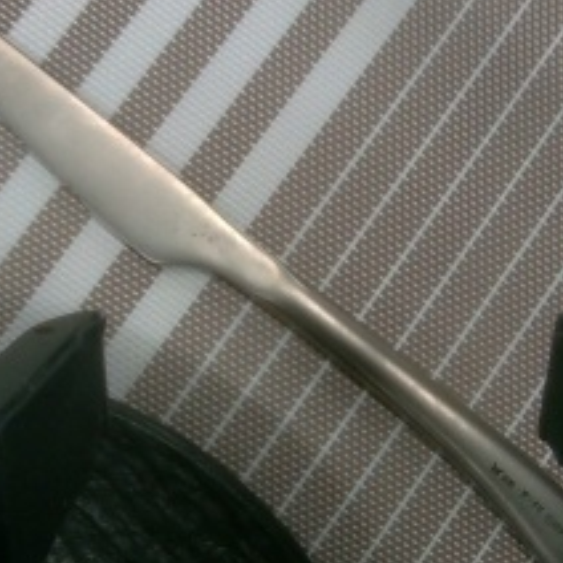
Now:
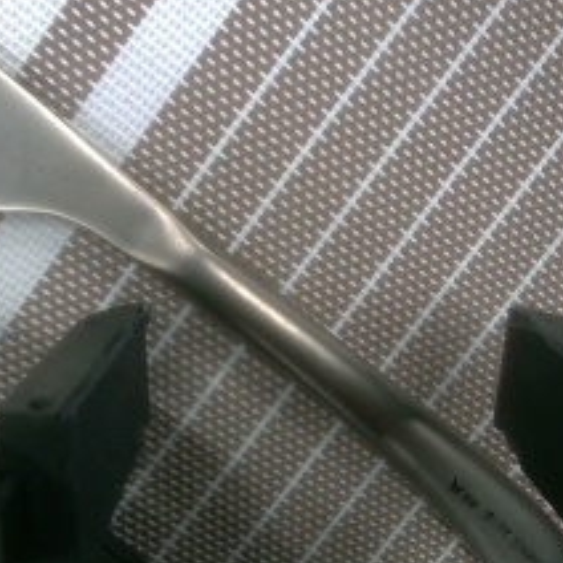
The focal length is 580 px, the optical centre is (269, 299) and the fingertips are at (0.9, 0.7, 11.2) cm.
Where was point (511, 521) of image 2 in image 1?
[543, 501]
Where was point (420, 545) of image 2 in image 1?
[472, 527]
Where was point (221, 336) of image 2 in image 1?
[312, 354]
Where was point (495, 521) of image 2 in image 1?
[529, 499]
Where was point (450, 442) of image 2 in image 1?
[491, 436]
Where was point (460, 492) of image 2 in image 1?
[500, 474]
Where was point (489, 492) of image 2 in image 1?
[527, 469]
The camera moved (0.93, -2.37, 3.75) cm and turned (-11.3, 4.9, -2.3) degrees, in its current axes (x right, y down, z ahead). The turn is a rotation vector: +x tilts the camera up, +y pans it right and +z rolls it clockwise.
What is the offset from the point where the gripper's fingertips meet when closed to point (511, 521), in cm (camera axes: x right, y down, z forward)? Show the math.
Match in image 1: (543, 501)
Lens distortion: small
With the camera's turn undone = (543, 501) rotated by (11.3, -4.9, 2.3) degrees = (468, 384)
Parallax in y = 384 − 521 = -137 px
Pixels from centre = 384 − 299 = 85 px
Depth = (focal length × move down − pixels from centre × move ahead) ÷ parallax = (580 × (-2.37) − 85 × 3.75) ÷ (-137) = (-1374.6 − 318.75) ÷ (-137) = -1693.35 ÷ (-137) = 12.4 cm
Right of the camera = (x − centre x) × depth ÷ focal length = (511 − 269) × 12.4 ÷ 580 = 5.2 cm
Down from the camera = (y − centre y) × depth ÷ focal length = (521 − 299) × 12.4 ÷ 580 = 4.7 cm
From the fingertips = (right, down, depth) − fingertips = (5.2, 4.7, 12.4) − (0.9, 0.7, 11.2) = (4.3, 4.0, 1.2) cm
Would the fingertips close on that exact spot? no
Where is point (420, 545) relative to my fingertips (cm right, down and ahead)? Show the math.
Match in image 1: (472, 527)
Lens distortion: small
With the camera's turn undone = (472, 527) rotated by (11.3, -4.9, 2.3) degrees = (402, 405)
Parallax in y = 405 − 545 = -140 px
Pixels from centre = 405 − 299 = 106 px
Depth = (focal length × move down − pixels from centre × move ahead) ÷ parallax = (580 × (-2.37) − 106 × 3.75) ÷ (-140) = (-1374.6 − 397.5) ÷ (-140) = -1772.1 ÷ (-140) = 12.7 cm
Right of the camera = (x − centre x) × depth ÷ focal length = (420 − 269) × 12.7 ÷ 580 = 3.3 cm
Down from the camera = (y − centre y) × depth ÷ focal length = (545 − 299) × 12.7 ÷ 580 = 5.4 cm
From the fingertips = (right, down, depth) − fingertips = (3.3, 5.4, 12.7) − (0.9, 0.7, 11.2) = (2.4, 4.7, 1.5) cm
Would the fingertips close on that exact spot? no
